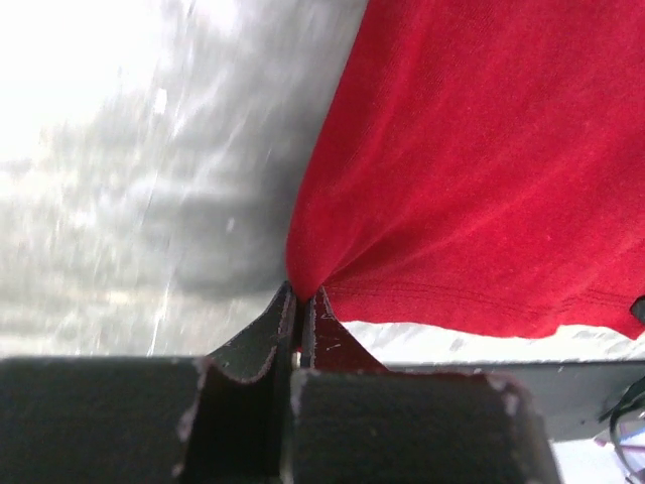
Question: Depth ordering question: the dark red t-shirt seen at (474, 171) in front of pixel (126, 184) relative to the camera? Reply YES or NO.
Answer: NO

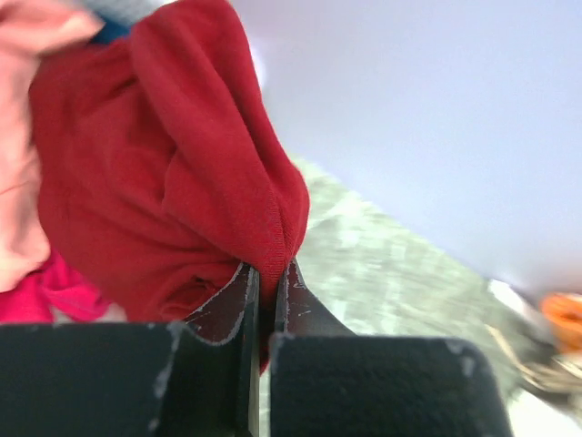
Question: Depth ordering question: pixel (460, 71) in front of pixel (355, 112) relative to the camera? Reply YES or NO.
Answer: YES

